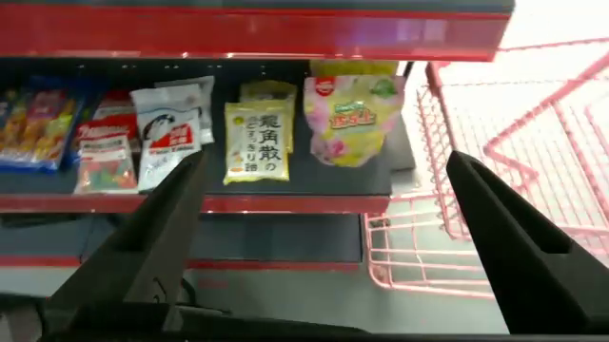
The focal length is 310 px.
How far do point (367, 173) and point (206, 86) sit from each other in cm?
40.7

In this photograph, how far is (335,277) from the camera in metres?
1.023

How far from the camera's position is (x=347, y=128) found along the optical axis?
1.843 feet

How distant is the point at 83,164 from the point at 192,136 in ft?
0.742

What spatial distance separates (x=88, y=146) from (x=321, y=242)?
2.128ft

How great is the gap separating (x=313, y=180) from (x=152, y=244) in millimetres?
559

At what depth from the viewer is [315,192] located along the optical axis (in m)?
0.622

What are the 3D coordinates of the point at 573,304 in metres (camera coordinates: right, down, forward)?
(0.055, 0.027, 0.065)

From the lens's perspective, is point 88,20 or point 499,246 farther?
point 88,20

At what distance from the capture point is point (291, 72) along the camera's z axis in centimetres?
71.2

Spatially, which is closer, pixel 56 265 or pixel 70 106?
pixel 70 106

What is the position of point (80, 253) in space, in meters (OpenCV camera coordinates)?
(-0.677, 0.245, 0.961)

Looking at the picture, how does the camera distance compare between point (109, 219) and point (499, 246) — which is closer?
point (499, 246)

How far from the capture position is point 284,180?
628 mm

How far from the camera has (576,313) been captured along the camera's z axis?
6.4cm

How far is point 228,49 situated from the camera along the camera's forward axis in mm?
273

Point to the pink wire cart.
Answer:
[533, 179]

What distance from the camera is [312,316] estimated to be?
98.8 cm
